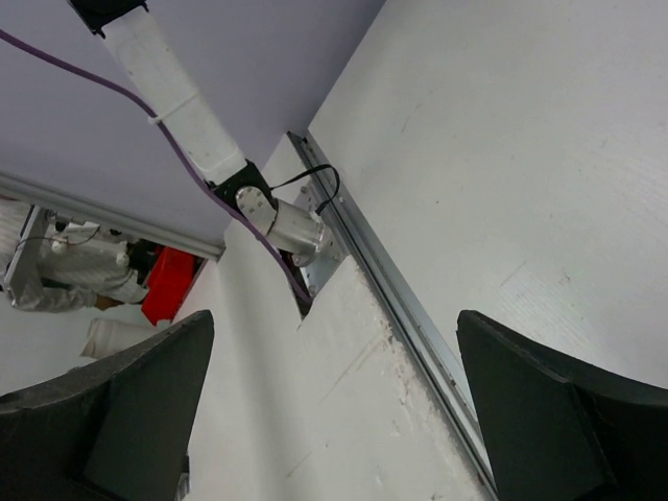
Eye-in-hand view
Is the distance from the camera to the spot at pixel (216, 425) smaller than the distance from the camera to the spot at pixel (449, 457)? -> no
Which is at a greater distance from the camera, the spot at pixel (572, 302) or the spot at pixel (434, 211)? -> spot at pixel (434, 211)
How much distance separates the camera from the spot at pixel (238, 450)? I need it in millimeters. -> 600
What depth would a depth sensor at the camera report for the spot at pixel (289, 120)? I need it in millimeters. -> 791
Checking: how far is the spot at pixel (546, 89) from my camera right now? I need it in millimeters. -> 369
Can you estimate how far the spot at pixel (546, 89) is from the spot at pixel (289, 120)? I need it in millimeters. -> 520
